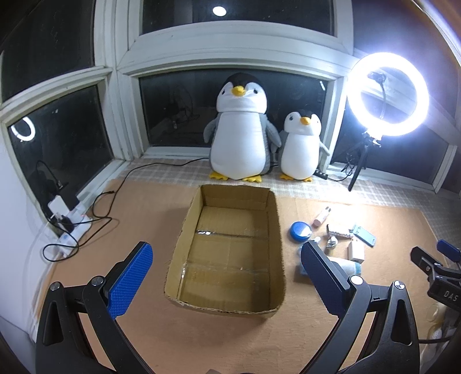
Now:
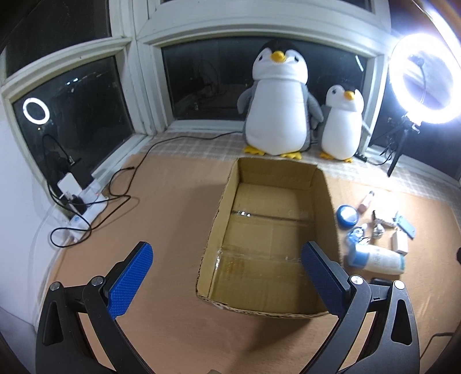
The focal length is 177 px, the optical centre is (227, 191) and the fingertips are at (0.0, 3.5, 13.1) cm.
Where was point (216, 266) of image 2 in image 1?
[183, 275]
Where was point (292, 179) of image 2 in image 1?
[249, 202]
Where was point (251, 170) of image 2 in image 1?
[213, 195]
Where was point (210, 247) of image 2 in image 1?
[175, 260]
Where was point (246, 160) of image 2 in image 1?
[207, 186]
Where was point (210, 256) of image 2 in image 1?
[176, 267]
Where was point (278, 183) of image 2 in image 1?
[237, 205]
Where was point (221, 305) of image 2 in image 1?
[188, 305]
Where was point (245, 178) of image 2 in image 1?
[207, 202]
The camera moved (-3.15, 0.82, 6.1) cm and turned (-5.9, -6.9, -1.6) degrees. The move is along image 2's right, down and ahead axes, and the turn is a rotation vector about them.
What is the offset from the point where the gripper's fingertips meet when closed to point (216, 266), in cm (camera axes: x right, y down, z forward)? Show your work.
Same point in image 1: (183, 275)
Lens distortion: too large to triangulate
Depth ~ 24.3 cm
Right of the camera ~ -1.5 cm
Down from the camera ~ 11.0 cm
Offset = (right, down, depth) - fingertips = (-1.5, 11.0, 24.3) - (0.0, 3.5, 13.1) = (-1.5, 7.5, 11.2) cm
Between the fingers? no
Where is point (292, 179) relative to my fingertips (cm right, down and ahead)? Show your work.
Same point in image 1: (249, 202)
Lens distortion: too large to triangulate
Depth ~ 33.8 cm
Right of the camera ~ 13.0 cm
Down from the camera ~ -2.4 cm
Offset = (right, down, depth) - fingertips = (13.0, -2.4, 33.8) - (0.0, 3.5, 13.1) = (13.0, -5.9, 20.7) cm
Between the fingers? no
